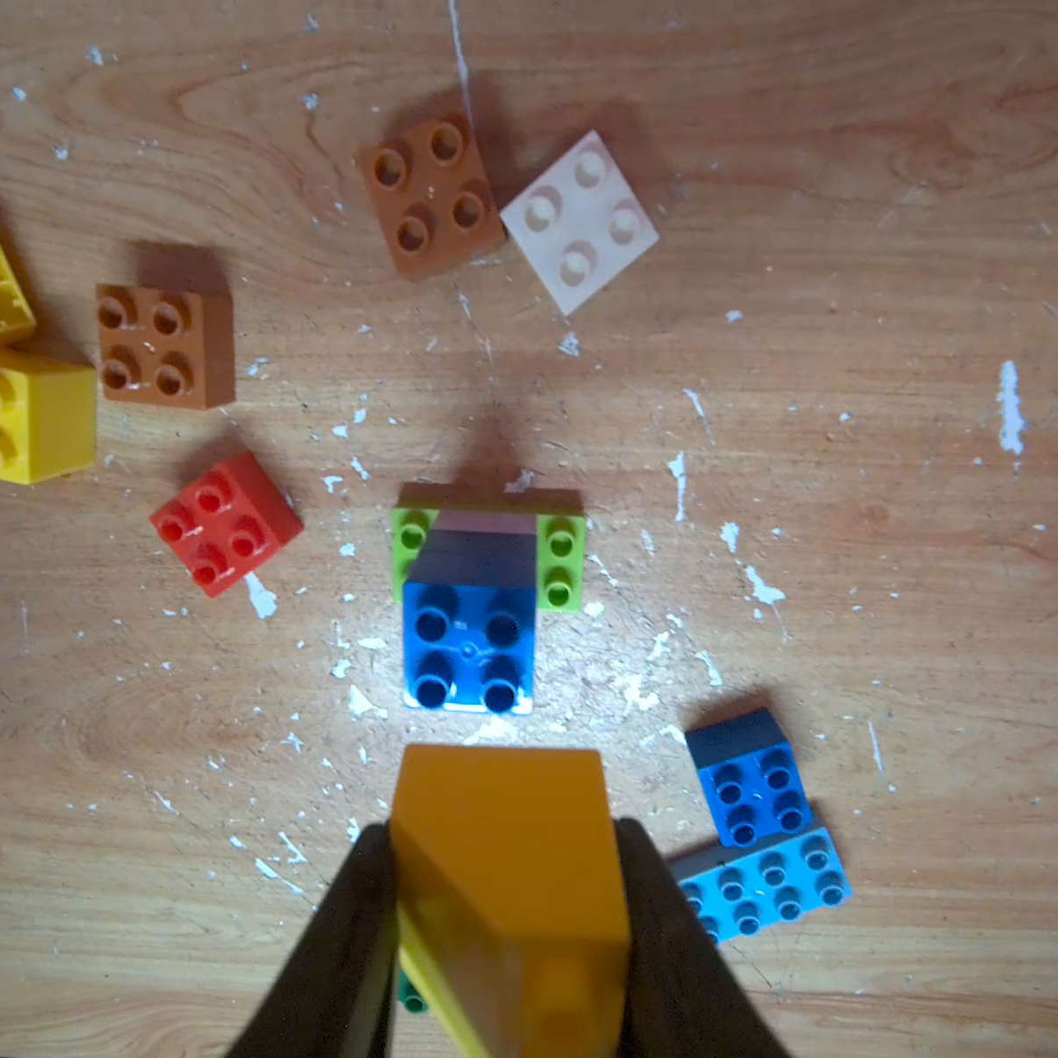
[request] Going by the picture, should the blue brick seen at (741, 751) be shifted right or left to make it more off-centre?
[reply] right
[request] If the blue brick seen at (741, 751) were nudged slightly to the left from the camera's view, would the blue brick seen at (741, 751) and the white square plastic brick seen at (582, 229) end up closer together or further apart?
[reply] closer together
